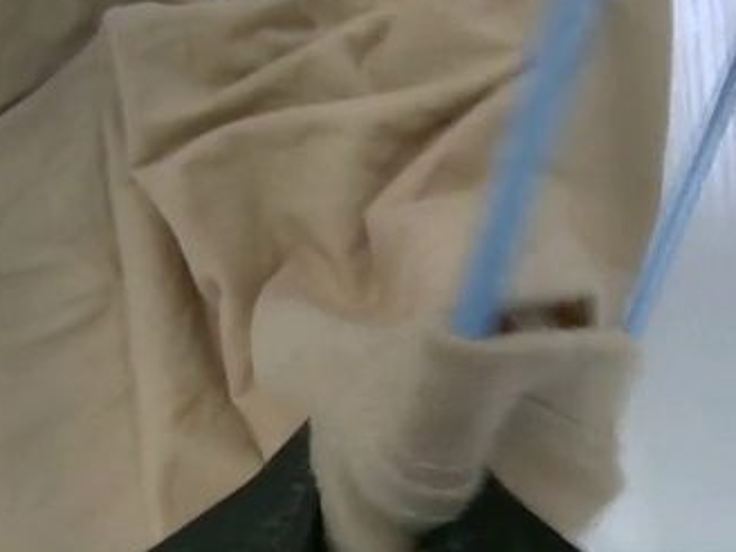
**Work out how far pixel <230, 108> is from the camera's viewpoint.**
0.305 m.

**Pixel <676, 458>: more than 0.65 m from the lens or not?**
No.

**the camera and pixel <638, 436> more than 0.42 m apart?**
No.

